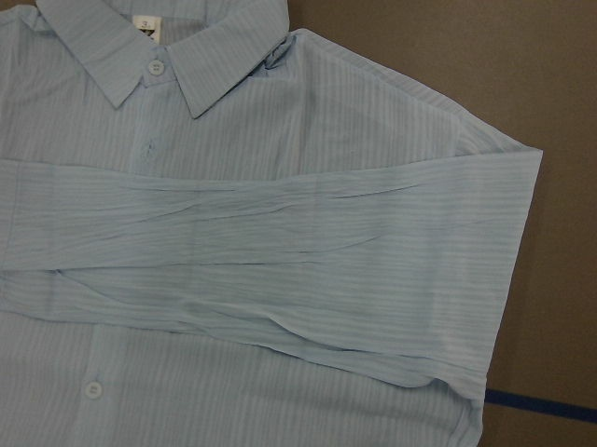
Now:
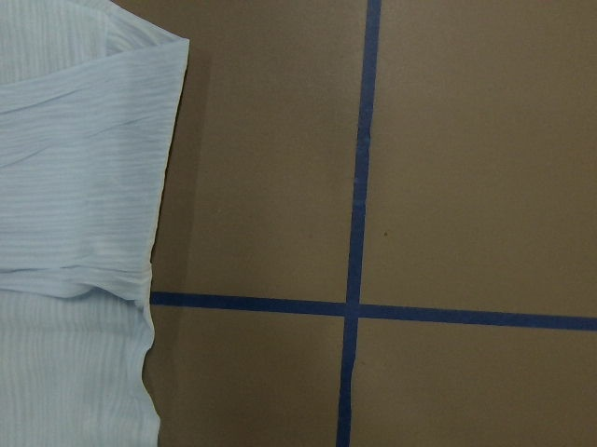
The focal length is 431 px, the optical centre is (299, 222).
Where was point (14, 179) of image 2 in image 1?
[353, 260]
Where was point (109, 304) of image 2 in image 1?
[438, 399]
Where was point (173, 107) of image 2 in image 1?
[523, 213]
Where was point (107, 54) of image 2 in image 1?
[456, 154]
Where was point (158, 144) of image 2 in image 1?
[507, 247]
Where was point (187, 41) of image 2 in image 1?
[540, 152]
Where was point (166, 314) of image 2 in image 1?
[489, 412]
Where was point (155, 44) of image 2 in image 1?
[501, 149]
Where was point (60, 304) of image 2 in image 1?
[391, 390]
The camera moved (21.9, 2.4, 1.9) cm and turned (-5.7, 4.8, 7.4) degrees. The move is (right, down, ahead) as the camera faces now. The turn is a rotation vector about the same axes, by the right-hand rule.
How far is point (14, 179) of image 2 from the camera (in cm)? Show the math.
Match in image 1: (353, 260)
Lens distortion: small
With the camera's turn undone = (353, 260) rotated by (5.7, -4.8, -7.4) degrees = (318, 212)
Parallax in x = 318 − 14 = 304 px
Pixels from centre = 318 − 299 = 19 px
Depth = (focal length × move right − pixels from centre × move ahead) / parallax = (431 × 21.9 − 19 × 1.9) / 304 = (9438.9 − 36.1) / 304 = 9402.8 / 304 = 30.9 cm
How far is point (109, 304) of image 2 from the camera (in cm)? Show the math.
Match in image 1: (438, 399)
Lens distortion: small
With the camera's turn undone = (438, 399) rotated by (5.7, -4.8, -7.4) degrees = (413, 331)
Parallax in x = 413 − 109 = 304 px
Pixels from centre = 413 − 299 = 114 px
Depth = (focal length × move right − pixels from centre × move ahead) / parallax = (431 × 21.9 − 114 × 1.9) / 304 = (9438.9 − 216.6) / 304 = 9222.3 / 304 = 30.3 cm
